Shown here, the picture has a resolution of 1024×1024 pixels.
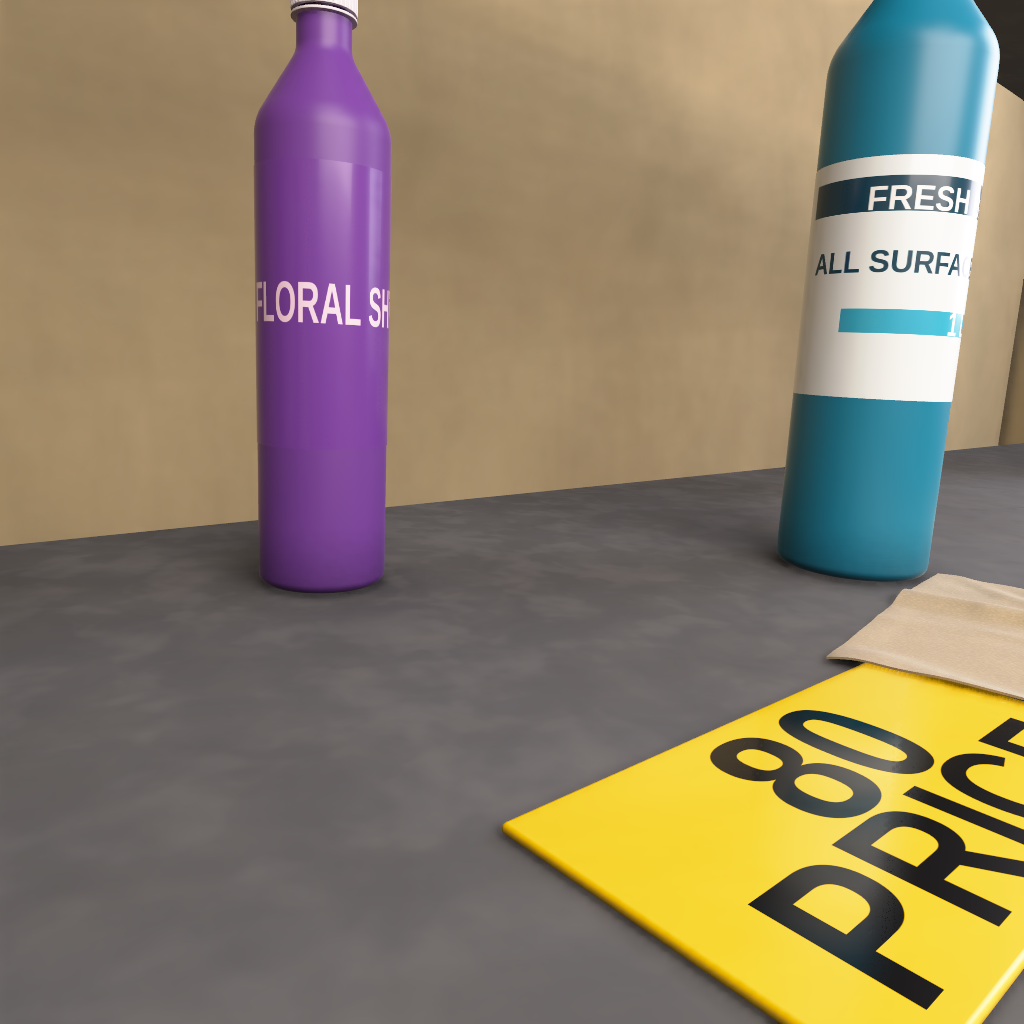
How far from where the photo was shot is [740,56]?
63.54 inches

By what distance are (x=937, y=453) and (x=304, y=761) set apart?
1.622ft

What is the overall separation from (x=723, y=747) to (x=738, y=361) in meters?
1.568

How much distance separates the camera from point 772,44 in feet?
5.493

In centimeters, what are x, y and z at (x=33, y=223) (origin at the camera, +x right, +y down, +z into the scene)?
(-50.9, -30.7, 88.4)

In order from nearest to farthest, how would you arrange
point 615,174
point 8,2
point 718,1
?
point 8,2, point 615,174, point 718,1

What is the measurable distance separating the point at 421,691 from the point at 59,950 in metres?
0.184

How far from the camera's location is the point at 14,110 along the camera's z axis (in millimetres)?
856

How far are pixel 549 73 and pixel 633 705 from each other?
1221 millimetres

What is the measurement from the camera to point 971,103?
0.541 meters

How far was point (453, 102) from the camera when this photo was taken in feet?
3.945

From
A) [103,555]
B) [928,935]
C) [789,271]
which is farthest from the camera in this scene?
[789,271]

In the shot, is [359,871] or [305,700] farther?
[305,700]

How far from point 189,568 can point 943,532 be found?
0.683 m

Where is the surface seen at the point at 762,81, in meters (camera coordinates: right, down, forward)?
(0.505, -0.867, 1.673)

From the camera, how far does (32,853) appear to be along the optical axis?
0.799 ft

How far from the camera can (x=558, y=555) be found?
25.24 inches

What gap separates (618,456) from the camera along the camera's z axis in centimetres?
157.3

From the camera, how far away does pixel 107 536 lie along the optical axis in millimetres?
636

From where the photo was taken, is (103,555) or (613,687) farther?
(103,555)

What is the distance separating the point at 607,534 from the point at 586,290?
0.825m

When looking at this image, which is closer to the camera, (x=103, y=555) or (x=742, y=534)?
(x=103, y=555)

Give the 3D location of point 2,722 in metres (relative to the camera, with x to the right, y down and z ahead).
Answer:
(-0.199, 0.082, 0.325)
